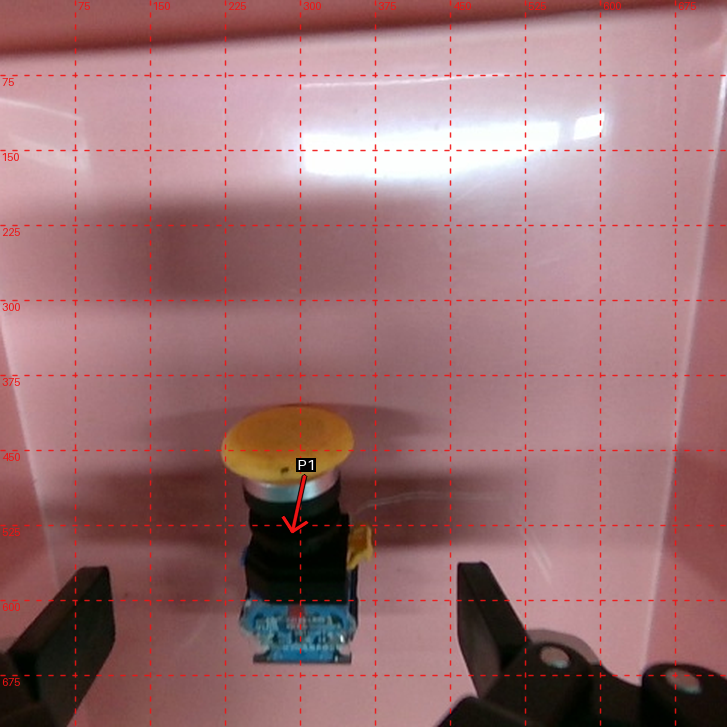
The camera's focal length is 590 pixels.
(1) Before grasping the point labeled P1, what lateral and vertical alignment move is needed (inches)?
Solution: Adjust 0.1 inches to the right and 0.4 inches up.
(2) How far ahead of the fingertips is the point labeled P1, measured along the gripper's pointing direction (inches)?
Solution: Still 0.4 inches.
